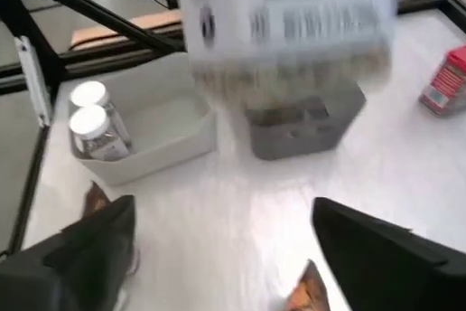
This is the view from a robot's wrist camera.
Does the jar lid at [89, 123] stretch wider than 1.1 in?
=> Yep.
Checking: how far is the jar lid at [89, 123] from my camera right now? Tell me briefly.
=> Maybe 13 in.
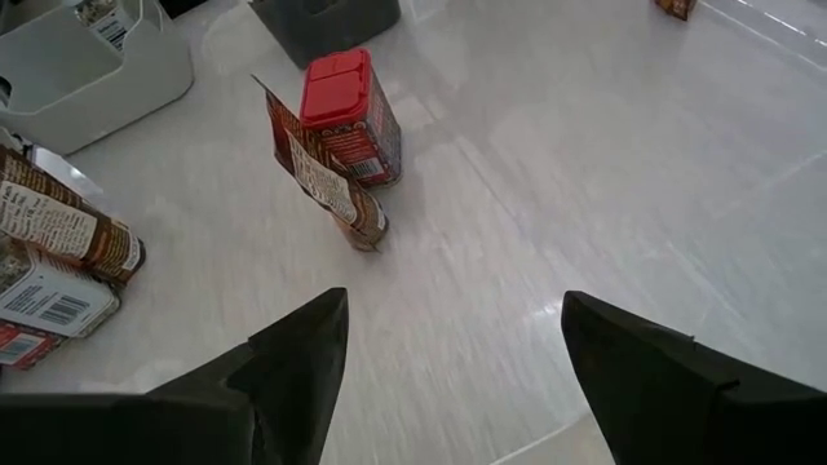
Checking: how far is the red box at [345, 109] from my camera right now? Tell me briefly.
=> Maybe 10 in.
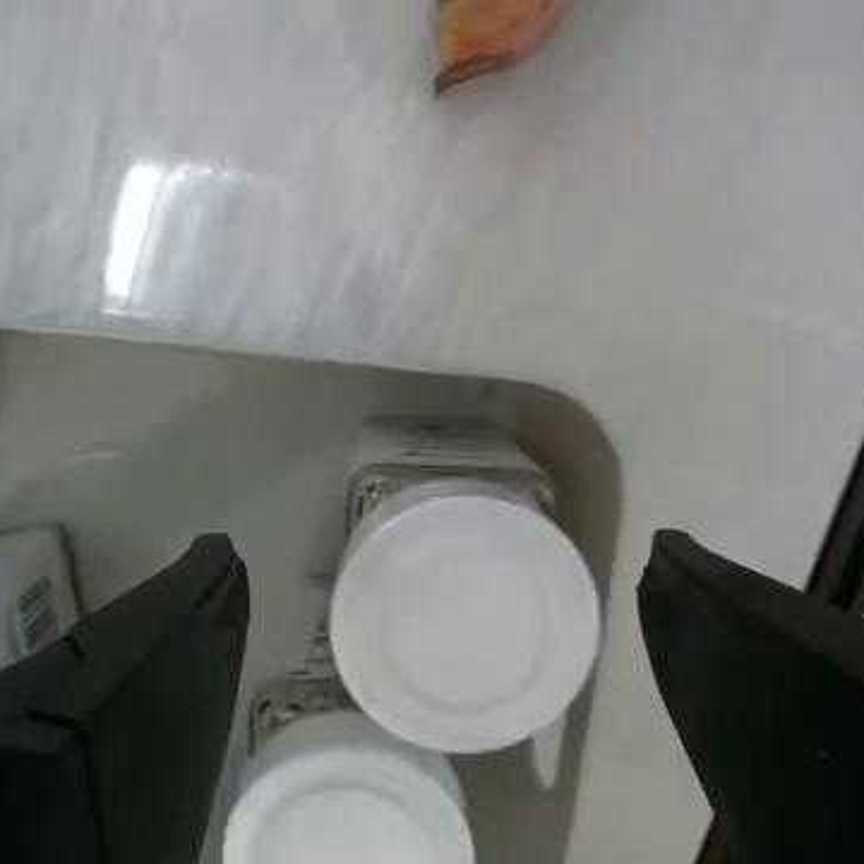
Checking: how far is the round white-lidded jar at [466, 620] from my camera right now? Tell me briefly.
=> Maybe 5 in.
